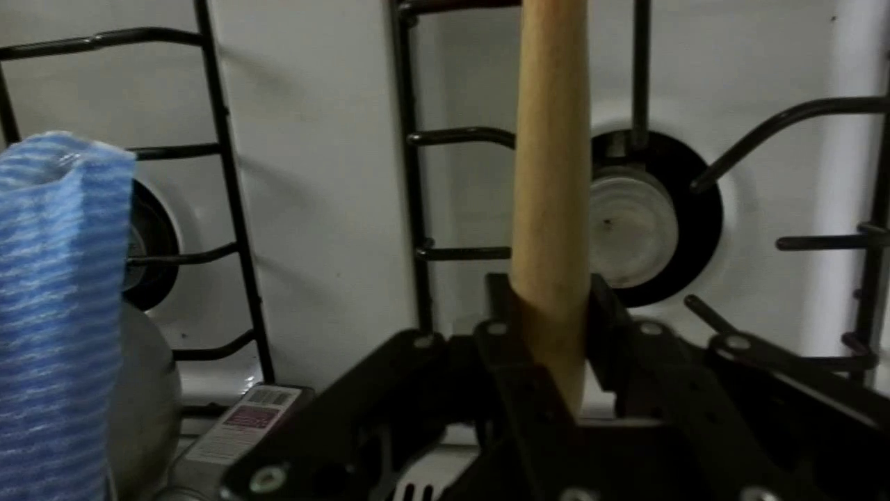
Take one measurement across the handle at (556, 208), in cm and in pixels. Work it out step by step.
Real size ≈ 2.2 cm
Edge pixels: (513, 208), (588, 208)
Apparent size = 588 - 513 = 75 px
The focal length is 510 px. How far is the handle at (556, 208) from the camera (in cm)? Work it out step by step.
Distance from the camera = focal length * real size / apparent size = 510 * 2.2 / 75 = 15.0 cm
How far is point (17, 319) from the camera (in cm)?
18.3
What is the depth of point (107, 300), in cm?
18.6
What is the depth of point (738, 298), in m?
0.287
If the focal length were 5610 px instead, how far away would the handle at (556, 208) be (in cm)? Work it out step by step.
Distance from the camera = focal length * real size / apparent size = 5610 * 2.2 / 75 = 164.6 cm
